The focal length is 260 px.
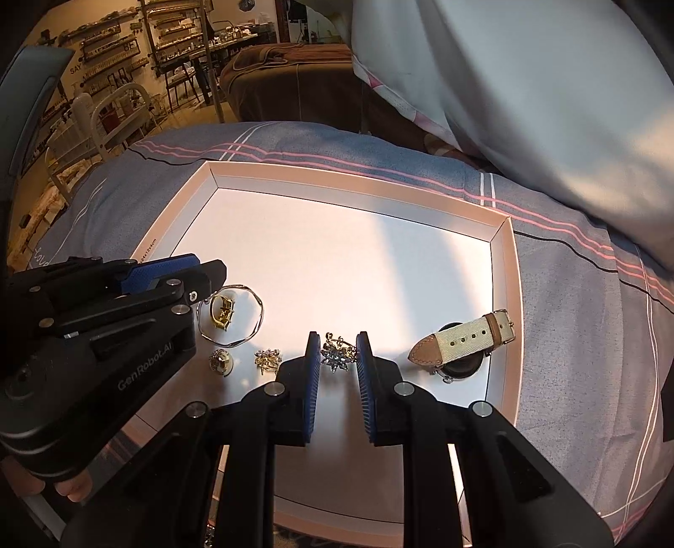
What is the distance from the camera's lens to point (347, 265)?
0.662 ft

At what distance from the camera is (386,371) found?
0.295 feet

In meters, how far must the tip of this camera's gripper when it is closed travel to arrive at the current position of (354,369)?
0.042

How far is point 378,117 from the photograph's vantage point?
17.72 inches

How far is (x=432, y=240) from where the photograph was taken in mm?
213

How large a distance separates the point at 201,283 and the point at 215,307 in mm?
69

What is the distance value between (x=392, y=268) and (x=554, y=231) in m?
0.192

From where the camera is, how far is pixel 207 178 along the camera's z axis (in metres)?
0.237

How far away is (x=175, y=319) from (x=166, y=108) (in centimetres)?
415.5

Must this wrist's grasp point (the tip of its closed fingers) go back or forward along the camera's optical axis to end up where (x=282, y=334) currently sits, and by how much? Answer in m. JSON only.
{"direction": "forward", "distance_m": 0.045}

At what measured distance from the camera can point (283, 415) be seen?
68 millimetres

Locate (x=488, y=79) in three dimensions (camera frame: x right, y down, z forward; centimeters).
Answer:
(17.3, -21.8, 19.4)

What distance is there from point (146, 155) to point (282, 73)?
69.5 cm

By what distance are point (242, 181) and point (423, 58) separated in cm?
30.3

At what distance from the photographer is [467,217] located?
199 millimetres

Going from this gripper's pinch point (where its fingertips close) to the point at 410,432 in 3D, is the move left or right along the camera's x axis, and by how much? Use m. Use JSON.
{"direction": "right", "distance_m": 0.019}

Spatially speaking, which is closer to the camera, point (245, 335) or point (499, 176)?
point (245, 335)

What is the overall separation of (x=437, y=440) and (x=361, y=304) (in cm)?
13.4

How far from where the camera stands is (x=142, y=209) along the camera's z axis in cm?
26.1

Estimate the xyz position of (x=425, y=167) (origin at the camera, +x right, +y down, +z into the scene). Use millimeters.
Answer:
(99, -117, 259)

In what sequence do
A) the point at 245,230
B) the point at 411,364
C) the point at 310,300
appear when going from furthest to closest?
the point at 245,230
the point at 310,300
the point at 411,364

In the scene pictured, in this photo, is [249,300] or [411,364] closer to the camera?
[411,364]

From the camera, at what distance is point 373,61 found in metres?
0.276

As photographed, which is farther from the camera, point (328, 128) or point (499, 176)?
point (328, 128)

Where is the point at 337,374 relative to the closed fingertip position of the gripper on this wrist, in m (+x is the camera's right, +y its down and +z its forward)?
(0.000, 0.030, 0.030)

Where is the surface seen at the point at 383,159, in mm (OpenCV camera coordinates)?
(54, -128, 270)

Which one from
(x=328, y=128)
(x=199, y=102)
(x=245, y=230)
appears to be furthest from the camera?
(x=199, y=102)
